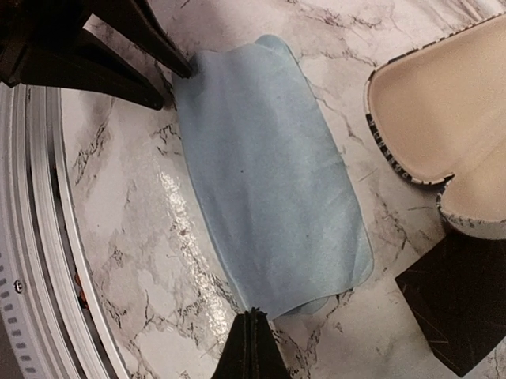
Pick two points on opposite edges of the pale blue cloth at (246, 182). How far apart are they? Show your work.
True span ≈ 7.1 cm
Edge pixels: (198, 199), (337, 153)
Apparent span = sqrt((337 - 198)^2 + (199 - 153)^2) = 146 px
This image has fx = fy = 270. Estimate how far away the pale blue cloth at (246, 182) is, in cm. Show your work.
Distance = focal length * true span / apparent span = 270 * 7.1 / 146 = 13.1 cm
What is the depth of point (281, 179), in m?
0.125
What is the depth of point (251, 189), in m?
0.127
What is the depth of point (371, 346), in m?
0.107
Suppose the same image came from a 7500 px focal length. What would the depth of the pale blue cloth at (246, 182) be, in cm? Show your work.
Distance = focal length * true span / apparent span = 7500 * 7.1 / 146 = 364.7 cm
